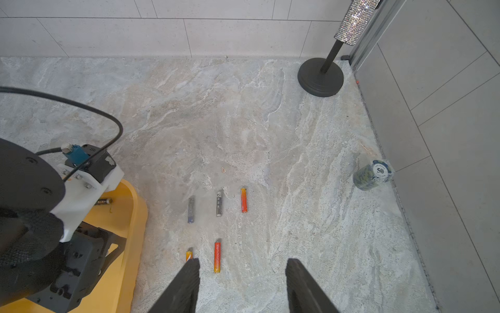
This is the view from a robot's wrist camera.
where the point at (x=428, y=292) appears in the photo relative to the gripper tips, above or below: below
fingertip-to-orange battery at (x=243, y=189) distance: 24.2 centimeters
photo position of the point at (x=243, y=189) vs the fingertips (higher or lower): higher
